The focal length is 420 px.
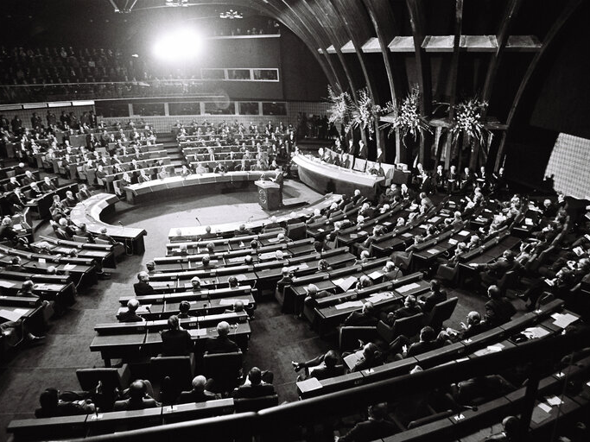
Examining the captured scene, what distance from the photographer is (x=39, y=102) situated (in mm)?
30322

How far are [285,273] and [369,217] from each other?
734cm

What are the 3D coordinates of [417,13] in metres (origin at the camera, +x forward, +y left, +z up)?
(19.36, -5.67, 9.60)

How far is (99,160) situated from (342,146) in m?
16.9

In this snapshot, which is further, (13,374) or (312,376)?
(13,374)

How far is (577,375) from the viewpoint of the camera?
559cm

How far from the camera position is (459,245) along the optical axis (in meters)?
13.6

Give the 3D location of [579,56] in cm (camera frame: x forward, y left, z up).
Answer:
(1786, -1222, 707)

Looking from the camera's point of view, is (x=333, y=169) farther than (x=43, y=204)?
Yes

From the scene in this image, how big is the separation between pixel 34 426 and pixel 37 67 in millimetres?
33210

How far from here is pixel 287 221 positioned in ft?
62.3

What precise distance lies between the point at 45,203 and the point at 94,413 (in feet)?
56.4

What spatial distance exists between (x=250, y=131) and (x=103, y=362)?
2779 centimetres

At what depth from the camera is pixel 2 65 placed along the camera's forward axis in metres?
30.8

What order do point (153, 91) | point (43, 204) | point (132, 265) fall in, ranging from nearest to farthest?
1. point (132, 265)
2. point (43, 204)
3. point (153, 91)

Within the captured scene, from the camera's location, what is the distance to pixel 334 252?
47.8 feet

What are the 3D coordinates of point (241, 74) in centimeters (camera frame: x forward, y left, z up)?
(3836, 485, 1329)

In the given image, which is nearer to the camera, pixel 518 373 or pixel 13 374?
pixel 518 373

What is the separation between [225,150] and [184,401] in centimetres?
2551

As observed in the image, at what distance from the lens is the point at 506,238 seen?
14646 millimetres

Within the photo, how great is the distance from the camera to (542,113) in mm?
20440

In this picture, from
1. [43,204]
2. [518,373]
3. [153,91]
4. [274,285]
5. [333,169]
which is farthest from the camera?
[153,91]

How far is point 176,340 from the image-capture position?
8.90 meters
